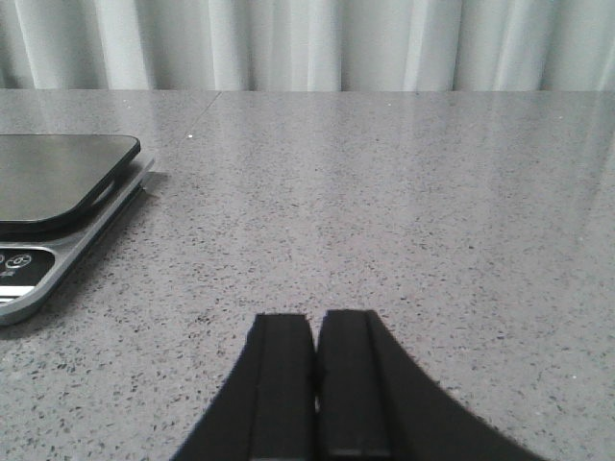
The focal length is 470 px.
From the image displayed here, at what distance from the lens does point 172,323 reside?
0.779ft

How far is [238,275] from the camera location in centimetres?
27.4

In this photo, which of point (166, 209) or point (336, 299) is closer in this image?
point (336, 299)

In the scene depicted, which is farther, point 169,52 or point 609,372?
point 169,52

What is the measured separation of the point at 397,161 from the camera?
431 millimetres

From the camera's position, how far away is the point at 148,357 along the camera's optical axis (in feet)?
0.711

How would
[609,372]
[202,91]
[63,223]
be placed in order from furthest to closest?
[202,91] > [63,223] > [609,372]

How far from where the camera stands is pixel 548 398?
0.197 m

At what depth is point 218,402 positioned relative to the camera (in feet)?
0.254

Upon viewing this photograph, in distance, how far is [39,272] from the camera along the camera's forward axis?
240 mm

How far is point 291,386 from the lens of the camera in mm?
81

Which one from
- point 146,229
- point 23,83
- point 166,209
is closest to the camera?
point 146,229

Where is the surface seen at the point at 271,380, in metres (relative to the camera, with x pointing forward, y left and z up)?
(0.083, 0.006, -0.028)

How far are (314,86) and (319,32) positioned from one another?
0.238 ft

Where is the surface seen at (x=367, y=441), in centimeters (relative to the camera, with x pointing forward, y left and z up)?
(7.2, -1.0, -3.4)

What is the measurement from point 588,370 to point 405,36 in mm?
557

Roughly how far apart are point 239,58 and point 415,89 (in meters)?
0.252

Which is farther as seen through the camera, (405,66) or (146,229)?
(405,66)

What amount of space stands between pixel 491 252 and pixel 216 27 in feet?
1.655

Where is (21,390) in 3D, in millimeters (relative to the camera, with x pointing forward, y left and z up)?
(201, 119, -72)

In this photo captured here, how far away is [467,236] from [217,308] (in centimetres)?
17.0

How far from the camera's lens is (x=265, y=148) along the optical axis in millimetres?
464

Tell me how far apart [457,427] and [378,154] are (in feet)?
1.298
